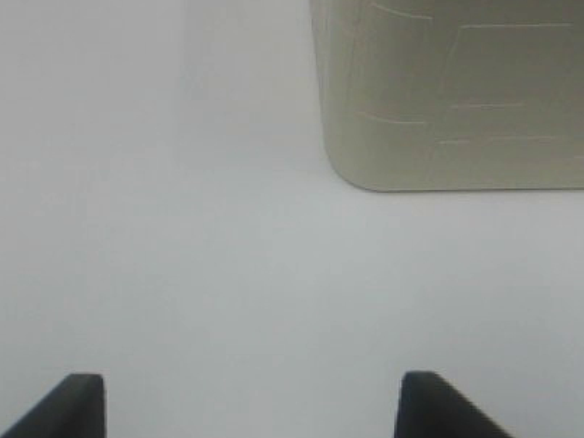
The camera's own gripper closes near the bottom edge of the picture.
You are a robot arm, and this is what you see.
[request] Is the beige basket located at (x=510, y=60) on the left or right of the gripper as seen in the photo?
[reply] Should be right.
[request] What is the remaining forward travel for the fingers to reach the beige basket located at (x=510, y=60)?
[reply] 8.5 inches ahead.
